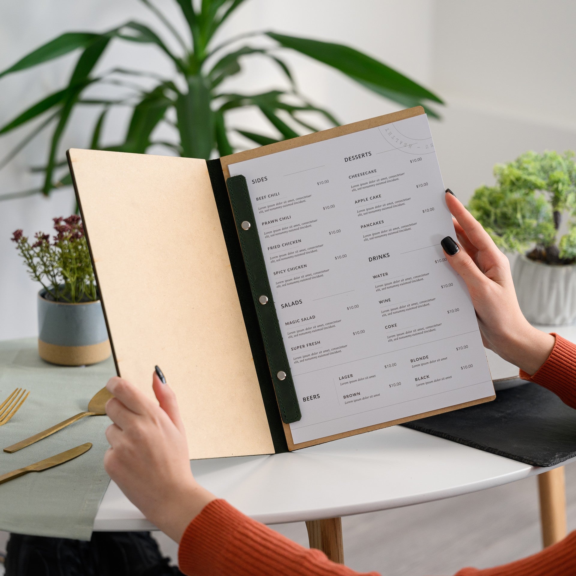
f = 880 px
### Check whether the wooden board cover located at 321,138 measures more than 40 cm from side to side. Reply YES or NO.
NO

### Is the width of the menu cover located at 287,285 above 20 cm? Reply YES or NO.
YES

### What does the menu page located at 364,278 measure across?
18.4 cm

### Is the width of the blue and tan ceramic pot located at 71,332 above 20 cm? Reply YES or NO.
NO

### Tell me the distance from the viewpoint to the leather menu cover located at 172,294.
87.7 cm

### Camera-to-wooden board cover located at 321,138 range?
92.2 cm

